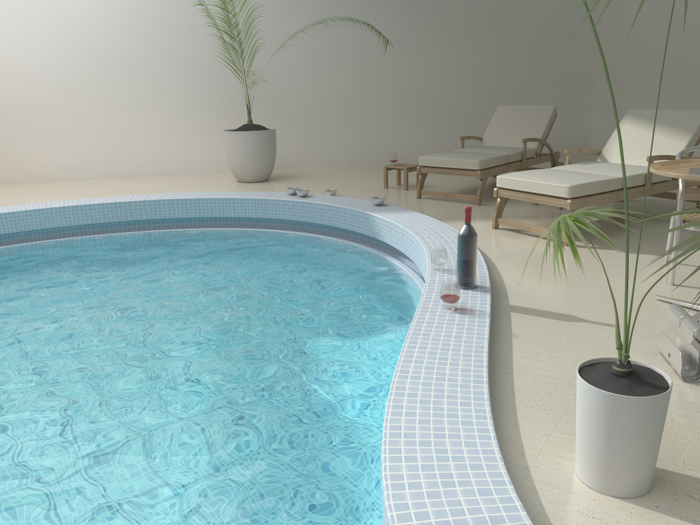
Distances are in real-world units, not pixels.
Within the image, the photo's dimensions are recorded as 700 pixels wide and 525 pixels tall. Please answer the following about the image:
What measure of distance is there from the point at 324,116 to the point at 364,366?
616 centimetres

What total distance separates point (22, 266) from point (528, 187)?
165 inches

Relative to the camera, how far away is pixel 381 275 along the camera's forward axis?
15.1ft

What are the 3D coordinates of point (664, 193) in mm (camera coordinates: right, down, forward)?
(2821, -623, 5445)

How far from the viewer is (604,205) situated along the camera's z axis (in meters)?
5.64

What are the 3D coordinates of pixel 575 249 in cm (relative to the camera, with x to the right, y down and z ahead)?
(76, -4, 203)

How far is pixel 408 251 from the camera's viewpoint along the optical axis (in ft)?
15.0

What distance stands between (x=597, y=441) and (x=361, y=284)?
111 inches

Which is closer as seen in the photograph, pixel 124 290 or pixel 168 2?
pixel 124 290

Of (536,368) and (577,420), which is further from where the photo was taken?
(536,368)

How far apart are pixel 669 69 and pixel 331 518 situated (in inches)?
311

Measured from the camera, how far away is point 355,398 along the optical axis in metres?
2.81

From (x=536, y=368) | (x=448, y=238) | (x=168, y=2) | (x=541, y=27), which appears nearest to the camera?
(x=536, y=368)

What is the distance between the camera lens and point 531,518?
5.35 feet

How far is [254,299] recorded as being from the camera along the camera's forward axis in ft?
13.6

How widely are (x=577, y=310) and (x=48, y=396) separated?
265 centimetres

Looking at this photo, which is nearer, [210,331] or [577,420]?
[577,420]

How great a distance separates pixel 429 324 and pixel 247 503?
1.11 m

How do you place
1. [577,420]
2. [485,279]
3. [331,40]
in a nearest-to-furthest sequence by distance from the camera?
[577,420]
[485,279]
[331,40]

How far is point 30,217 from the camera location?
19.3ft

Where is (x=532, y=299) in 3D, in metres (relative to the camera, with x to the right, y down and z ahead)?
(0.98, 0.20, 3.26)

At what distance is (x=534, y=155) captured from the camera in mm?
6575

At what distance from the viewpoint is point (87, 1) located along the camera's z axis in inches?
303
